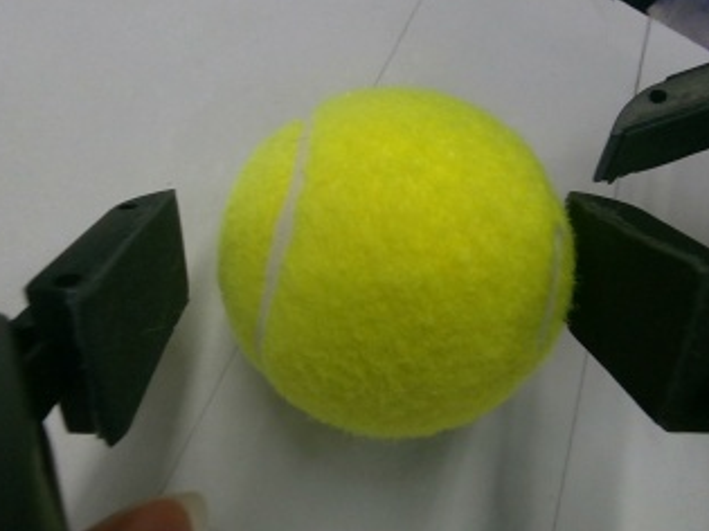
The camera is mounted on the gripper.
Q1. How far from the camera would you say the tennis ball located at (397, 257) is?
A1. 2.7 inches

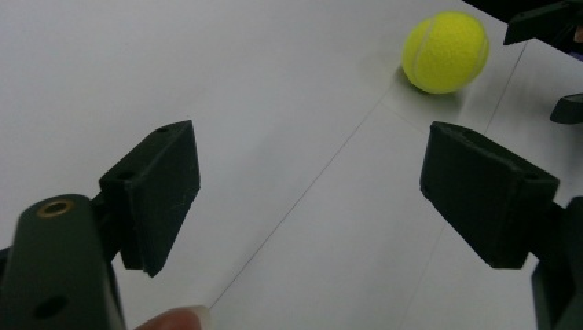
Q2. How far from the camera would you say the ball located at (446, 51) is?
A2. 9.2 inches

